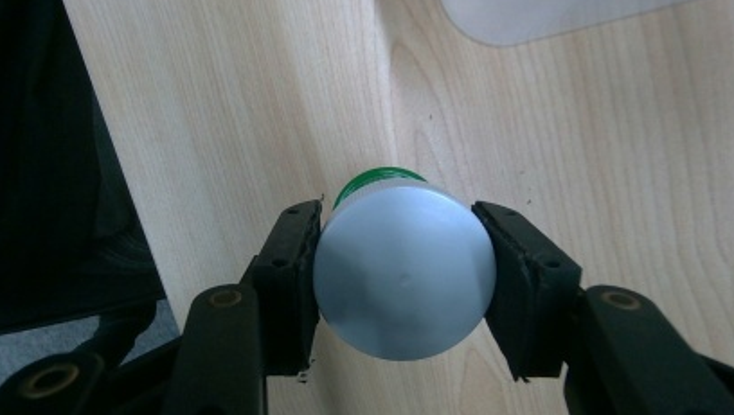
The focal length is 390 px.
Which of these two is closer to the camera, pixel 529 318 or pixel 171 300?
pixel 529 318

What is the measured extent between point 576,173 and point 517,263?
12.7 centimetres

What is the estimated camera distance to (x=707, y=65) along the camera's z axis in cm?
17.6

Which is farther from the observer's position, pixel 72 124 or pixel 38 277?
pixel 38 277

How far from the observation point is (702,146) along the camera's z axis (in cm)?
18.1

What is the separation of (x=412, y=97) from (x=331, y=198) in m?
0.058

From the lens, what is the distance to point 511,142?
17.7 centimetres

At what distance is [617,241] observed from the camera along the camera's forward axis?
0.186 metres

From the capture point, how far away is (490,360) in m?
0.192

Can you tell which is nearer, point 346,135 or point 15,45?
point 346,135

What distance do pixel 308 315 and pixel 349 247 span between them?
1.6cm

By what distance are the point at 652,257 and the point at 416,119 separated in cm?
13.1

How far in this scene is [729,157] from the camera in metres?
0.182

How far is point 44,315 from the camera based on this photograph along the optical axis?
0.318m

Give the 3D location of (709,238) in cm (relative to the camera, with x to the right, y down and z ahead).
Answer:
(16.3, 1.5, 18.7)

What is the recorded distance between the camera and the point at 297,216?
9.5cm

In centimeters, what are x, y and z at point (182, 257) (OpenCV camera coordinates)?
(-8.5, 2.3, 18.0)
